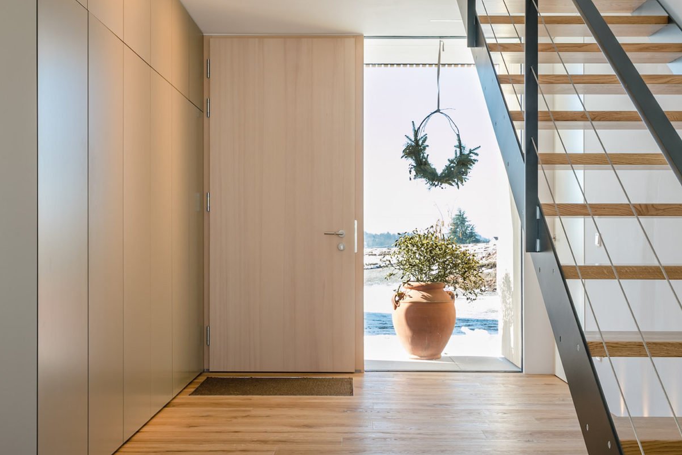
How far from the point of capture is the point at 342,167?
4305 mm

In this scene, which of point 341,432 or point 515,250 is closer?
point 341,432

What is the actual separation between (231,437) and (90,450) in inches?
27.3

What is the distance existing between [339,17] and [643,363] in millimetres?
2779

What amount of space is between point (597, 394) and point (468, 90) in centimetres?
408

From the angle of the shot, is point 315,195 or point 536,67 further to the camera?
point 315,195

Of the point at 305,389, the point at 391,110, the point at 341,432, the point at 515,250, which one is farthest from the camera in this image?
the point at 391,110

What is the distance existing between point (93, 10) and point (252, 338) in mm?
2515

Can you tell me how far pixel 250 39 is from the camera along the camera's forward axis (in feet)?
14.2

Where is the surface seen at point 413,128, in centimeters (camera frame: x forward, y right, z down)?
(482, 59, -80)

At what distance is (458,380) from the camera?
407 centimetres

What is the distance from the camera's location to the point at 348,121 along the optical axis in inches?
170

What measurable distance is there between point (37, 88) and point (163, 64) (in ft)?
4.80

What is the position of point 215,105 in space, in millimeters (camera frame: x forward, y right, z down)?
(4320, -915, -884)

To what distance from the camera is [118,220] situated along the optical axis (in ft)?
9.00

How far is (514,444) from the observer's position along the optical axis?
9.27 feet

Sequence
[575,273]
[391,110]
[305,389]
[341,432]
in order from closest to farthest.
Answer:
[575,273] → [341,432] → [305,389] → [391,110]

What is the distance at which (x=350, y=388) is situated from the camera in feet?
12.7

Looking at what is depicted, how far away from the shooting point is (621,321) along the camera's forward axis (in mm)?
3270

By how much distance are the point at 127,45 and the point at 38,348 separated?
155 centimetres

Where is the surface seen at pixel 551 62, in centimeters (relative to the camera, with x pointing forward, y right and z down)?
(294, 104, -82)

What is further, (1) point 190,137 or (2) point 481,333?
(2) point 481,333

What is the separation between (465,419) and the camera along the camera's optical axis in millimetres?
3211
